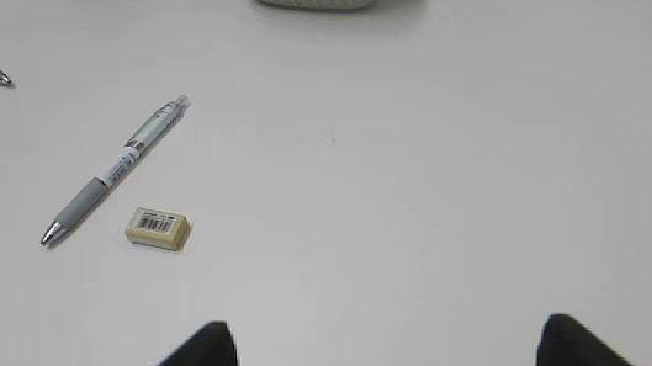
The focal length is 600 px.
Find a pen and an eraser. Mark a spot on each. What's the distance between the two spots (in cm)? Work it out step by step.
Pen: at (115, 171), depth ≈ 41.3 cm
Eraser: at (159, 227), depth ≈ 38.3 cm
Gap across the image ≈ 5.6 cm
Depth gap = 41.3 - 38.3 = 3.0 cm
Straight-line distance = sqrt(gap across the image^2 + depth gap^2) = sqrt(5.6^2 + 3.0^2) = 6.4 cm
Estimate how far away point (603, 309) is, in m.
0.365
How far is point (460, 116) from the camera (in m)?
0.450
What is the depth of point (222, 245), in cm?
38.9
